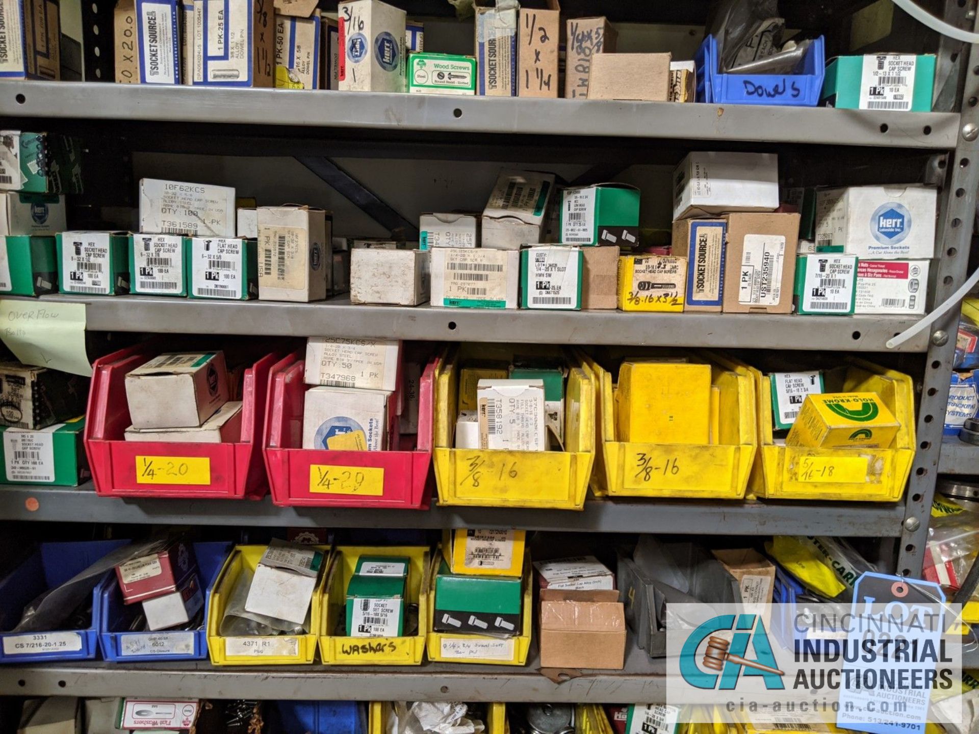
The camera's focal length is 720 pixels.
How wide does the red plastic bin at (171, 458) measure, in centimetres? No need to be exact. Around 15 centimetres, I'd say.
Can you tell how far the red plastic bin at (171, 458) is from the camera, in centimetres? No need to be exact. Somewhere near 59 centimetres.
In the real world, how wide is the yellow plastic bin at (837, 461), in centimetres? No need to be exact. Roughly 15 centimetres.
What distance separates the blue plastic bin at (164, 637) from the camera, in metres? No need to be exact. Depth: 0.65 metres.
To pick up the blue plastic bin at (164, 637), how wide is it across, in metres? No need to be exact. Probably around 0.10 metres.
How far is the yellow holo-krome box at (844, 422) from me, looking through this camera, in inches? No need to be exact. The camera is 23 inches from the yellow holo-krome box at (844, 422).
